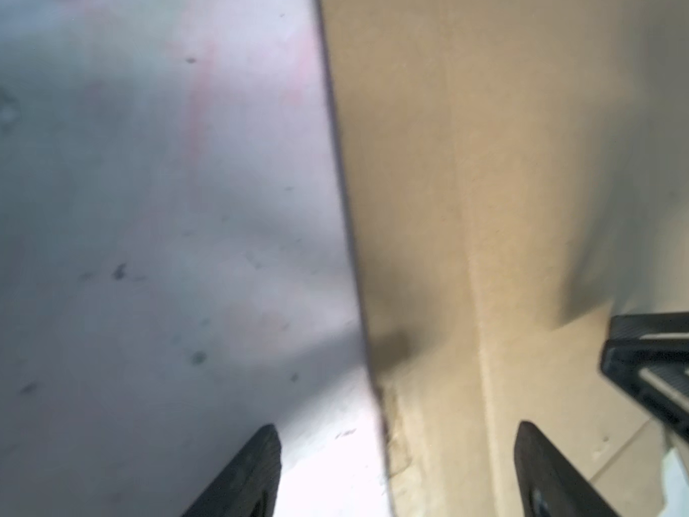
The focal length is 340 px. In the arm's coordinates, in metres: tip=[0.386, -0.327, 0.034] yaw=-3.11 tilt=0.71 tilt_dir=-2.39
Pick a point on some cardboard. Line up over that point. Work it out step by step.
Cardboard: at (526, 121)
Going straight down, the gripper lands at: (355, 406)
Offset right in the image ≈ 0.084 m
Offset up in the image ≈ 0.100 m
Image right, in the arm's axes = (cos(yaw), sin(yaw)) = (cos(-3.11), sin(-3.11)) = (-1.000, -0.032)
Image up, in the arm's axes = (-sin(yaw), cos(yaw)) = (0.032, -1.000)
Move = offset right × image right + offset up × image up = 0.084 × (-1.000, -0.032) + 0.100 × (0.032, -1.000) = (-0.081, -0.103) m
New position = tip + move = (0.386, -0.327) + (-0.081, -0.103) = (0.305, -0.430) m
Distance to move = √((-0.081)² + (-0.103)²) = 0.131 m
Lined up to begin with (within 0.02 m)? 0.131 ≥ 0.02, so no
